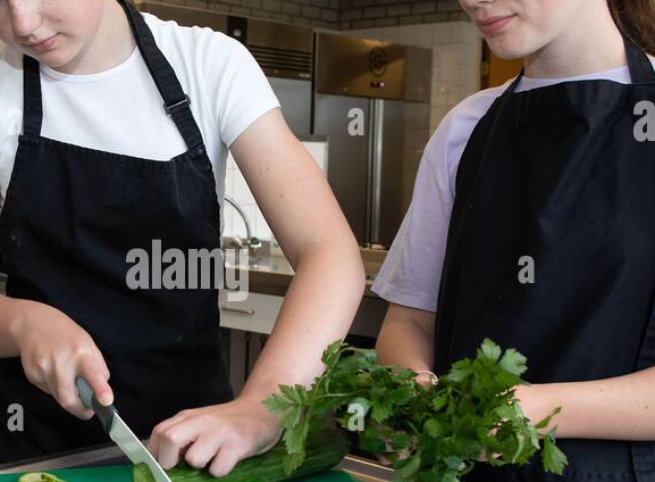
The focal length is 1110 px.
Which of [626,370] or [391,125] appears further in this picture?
[391,125]

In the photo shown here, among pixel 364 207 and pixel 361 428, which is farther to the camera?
pixel 364 207

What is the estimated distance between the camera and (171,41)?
2121 mm

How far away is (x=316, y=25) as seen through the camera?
11.7 metres

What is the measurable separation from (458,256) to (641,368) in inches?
15.1

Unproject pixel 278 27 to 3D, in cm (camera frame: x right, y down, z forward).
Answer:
(-39, -163, 871)

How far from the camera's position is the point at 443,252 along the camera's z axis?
221cm

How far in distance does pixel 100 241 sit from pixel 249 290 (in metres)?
2.47

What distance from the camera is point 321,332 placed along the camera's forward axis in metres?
1.88

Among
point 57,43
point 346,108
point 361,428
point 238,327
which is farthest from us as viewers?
point 346,108

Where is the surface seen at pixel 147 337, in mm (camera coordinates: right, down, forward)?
(-345, 183, 2090)

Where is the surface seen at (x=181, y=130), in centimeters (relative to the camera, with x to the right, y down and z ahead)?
(-28, -21, 210)

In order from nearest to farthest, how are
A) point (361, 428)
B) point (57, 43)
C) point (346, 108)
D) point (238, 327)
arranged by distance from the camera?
point (361, 428) → point (57, 43) → point (238, 327) → point (346, 108)

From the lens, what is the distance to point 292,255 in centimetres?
206

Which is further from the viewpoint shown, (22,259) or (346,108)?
(346,108)

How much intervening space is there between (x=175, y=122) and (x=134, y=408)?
0.55 metres

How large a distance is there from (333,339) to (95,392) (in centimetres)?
47

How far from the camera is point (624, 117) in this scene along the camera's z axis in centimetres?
194

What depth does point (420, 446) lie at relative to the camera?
160 cm

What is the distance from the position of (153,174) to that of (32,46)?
0.36 meters

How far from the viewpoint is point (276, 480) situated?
5.47ft

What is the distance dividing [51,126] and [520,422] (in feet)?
3.48

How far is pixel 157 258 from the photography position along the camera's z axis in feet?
6.99
